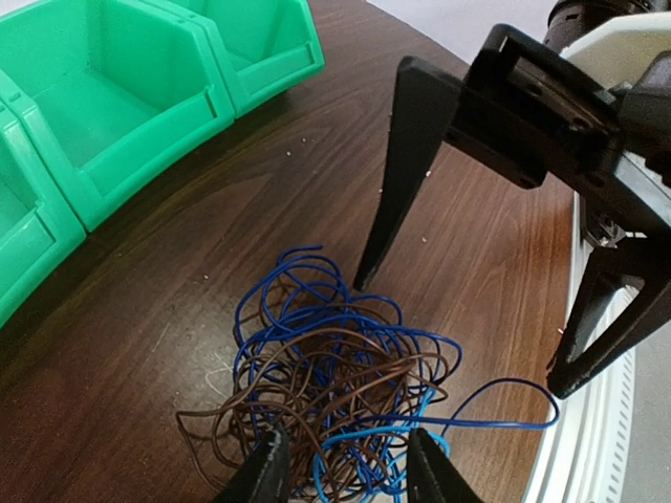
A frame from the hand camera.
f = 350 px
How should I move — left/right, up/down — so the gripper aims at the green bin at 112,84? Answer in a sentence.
Slide 0.192 m to the left and 0.128 m up.

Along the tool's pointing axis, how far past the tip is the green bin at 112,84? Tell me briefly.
0.195 m forward.

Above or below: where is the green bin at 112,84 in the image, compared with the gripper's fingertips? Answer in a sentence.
The green bin at 112,84 appears above the gripper's fingertips in the image.

